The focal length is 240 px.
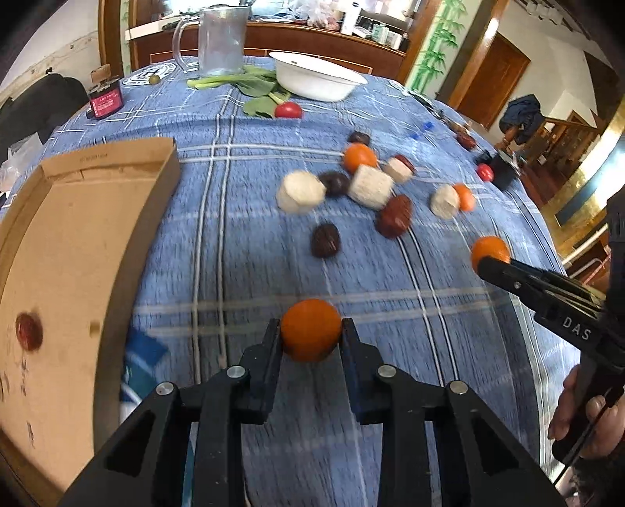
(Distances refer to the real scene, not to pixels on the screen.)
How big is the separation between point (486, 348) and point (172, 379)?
0.744 ft

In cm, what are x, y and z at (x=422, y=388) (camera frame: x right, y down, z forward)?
(3.9, 4.4, 6.9)

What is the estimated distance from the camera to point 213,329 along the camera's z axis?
0.125m

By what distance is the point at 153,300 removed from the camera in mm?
124

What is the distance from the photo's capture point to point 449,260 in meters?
0.191

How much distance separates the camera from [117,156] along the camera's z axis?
0.470ft

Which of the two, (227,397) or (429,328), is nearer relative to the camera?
(227,397)

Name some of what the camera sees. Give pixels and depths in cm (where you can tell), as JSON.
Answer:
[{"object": "clear jug", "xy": [221, 39]}, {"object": "orange tangerine", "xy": [311, 330], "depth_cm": 10.4}, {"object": "small pink-labelled jar", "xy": [104, 100]}, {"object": "white bowl", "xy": [316, 76], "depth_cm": 24.6}, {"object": "cardboard tray", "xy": [78, 234]}]

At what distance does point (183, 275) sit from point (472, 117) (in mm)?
5211

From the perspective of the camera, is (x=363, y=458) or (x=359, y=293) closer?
(x=363, y=458)

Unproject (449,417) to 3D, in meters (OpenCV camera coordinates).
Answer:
(0.044, 0.049, 0.055)

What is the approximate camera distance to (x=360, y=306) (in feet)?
0.499

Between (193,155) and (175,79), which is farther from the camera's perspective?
(175,79)

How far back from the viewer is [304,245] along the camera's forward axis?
0.547ft

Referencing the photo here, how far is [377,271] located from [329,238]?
0.044 m

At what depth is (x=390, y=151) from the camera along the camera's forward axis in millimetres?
259

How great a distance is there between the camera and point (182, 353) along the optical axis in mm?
114

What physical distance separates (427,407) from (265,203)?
16.5 cm
